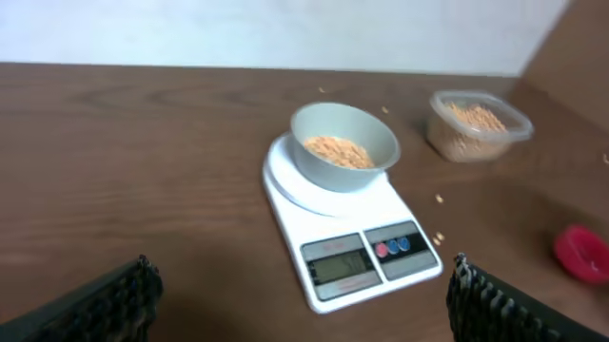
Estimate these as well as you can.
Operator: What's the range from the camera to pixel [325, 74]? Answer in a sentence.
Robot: The camera sees pixel [325, 74] at a depth of 63.7 centimetres.
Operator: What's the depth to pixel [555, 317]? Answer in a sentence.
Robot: The distance between the camera and pixel [555, 317] comes out to 6.4 centimetres.
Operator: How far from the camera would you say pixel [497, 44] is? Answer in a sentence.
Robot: Pixel [497, 44] is at a depth of 79.8 centimetres.
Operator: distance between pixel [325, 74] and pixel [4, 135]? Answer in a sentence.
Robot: Pixel [325, 74] and pixel [4, 135] sit about 50.4 centimetres from each other.
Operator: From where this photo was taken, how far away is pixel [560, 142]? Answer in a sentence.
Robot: Pixel [560, 142] appears at a camera distance of 66.0 centimetres.
